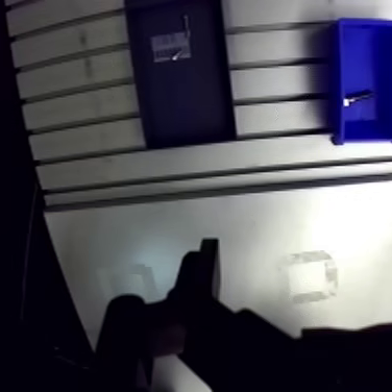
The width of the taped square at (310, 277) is 85 mm.
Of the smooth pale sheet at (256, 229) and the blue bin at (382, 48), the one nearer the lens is the blue bin.
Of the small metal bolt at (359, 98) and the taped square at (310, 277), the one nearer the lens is the small metal bolt.
